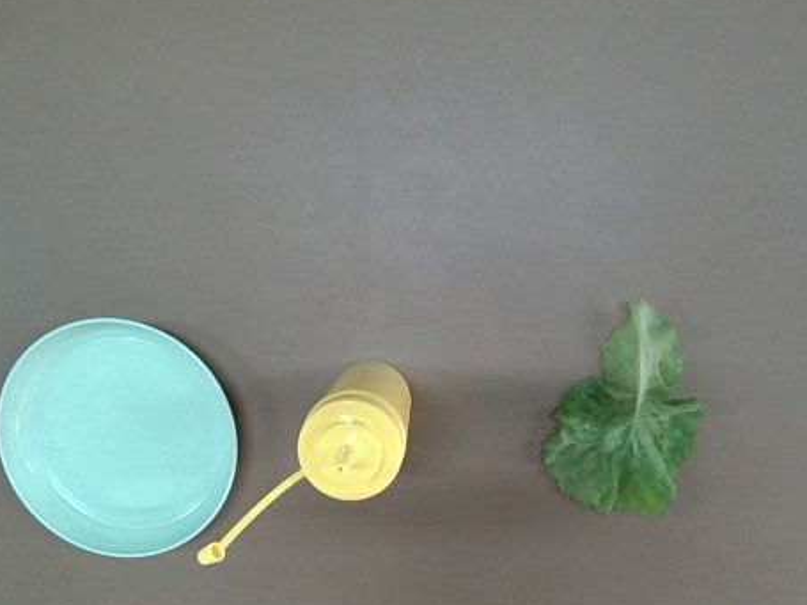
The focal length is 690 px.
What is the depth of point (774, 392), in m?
0.543
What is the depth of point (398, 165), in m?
0.523
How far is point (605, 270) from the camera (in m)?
0.531
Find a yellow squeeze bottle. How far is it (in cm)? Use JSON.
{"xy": [355, 432], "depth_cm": 38.7}
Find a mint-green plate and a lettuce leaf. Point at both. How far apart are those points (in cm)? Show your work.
Mint-green plate: at (116, 426), depth ≈ 56.9 cm
Lettuce leaf: at (619, 444), depth ≈ 53.9 cm
Gap in the image plane ≈ 41.0 cm
Depth gap = 56.9 - 53.9 = 3.0 cm
Distance = sqrt(gap in the image plane^2 + depth gap^2) = sqrt(41.0^2 + 3.0^2) = 41.1 cm
